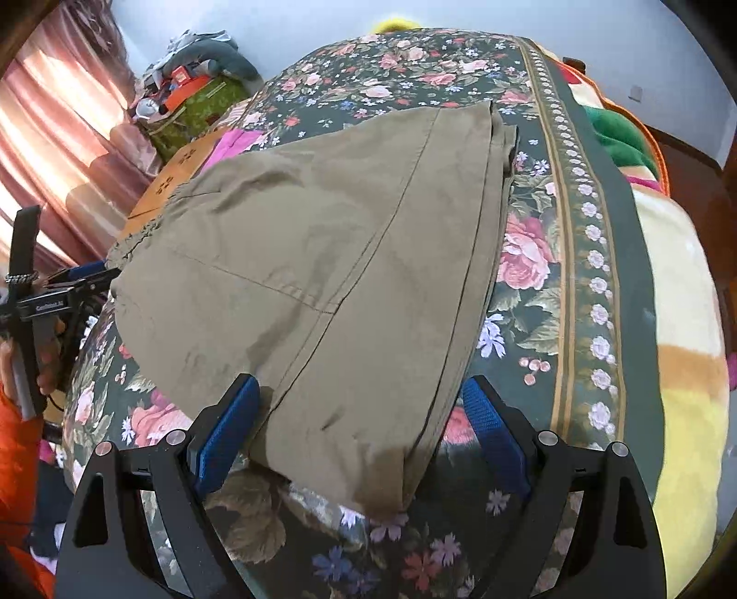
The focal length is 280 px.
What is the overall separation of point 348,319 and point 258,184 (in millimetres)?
168

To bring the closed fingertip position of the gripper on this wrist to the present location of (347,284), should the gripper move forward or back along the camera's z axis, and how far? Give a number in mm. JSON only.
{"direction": "forward", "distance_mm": 22}

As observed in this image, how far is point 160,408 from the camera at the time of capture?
0.112 m

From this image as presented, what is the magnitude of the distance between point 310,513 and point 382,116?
0.323m

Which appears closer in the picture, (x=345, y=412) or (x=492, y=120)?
(x=345, y=412)

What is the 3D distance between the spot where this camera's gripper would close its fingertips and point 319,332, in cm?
3.2

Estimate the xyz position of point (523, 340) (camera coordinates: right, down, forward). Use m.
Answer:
(0.080, 0.017, 0.123)

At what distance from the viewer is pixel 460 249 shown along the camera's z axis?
153 millimetres

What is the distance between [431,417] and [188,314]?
5.51 inches

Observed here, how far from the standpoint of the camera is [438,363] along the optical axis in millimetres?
120

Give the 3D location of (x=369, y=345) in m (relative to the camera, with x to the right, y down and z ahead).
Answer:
(0.004, 0.018, 0.127)

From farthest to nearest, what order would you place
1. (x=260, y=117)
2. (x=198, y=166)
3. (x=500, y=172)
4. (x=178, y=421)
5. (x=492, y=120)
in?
(x=198, y=166)
(x=260, y=117)
(x=492, y=120)
(x=500, y=172)
(x=178, y=421)

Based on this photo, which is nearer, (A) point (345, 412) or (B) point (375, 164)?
(A) point (345, 412)

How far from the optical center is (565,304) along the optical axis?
0.122 meters

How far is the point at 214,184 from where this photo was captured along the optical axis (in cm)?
24.3

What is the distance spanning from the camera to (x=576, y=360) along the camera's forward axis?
0.341 feet

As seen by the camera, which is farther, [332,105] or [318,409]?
[332,105]

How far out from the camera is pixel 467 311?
134 mm

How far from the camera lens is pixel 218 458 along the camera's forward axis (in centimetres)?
6.9

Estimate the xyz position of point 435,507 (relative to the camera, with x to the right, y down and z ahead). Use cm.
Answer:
(2.9, 7.7, 8.6)

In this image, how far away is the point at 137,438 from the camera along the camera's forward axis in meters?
0.102

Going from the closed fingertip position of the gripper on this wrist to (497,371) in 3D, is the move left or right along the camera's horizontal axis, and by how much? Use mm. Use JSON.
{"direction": "right", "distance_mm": 62}

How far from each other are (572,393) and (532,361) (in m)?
0.027

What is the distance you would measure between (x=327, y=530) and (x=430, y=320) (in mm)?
103

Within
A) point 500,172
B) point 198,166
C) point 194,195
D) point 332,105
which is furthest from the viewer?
point 198,166

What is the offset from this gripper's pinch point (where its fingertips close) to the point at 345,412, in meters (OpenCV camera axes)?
(-0.007, 0.006, -0.021)

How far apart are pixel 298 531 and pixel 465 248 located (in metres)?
0.162
